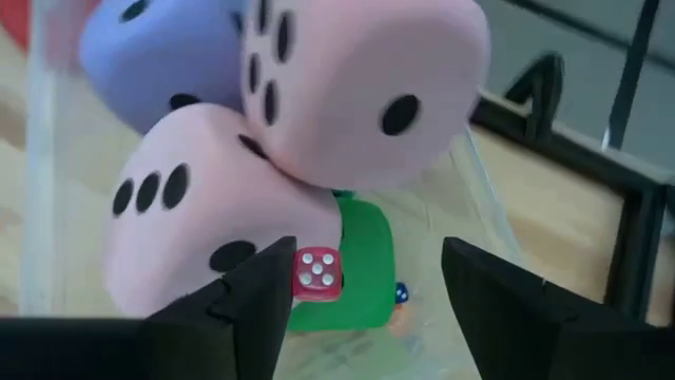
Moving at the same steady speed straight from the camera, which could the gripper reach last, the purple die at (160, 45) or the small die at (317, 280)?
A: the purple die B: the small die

A

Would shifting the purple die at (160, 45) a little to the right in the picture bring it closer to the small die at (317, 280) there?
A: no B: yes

B

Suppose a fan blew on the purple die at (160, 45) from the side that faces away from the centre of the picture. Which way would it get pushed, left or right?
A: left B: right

B

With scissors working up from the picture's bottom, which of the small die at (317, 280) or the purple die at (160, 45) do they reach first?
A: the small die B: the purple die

A

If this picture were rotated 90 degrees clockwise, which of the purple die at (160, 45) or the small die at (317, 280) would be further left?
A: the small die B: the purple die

A

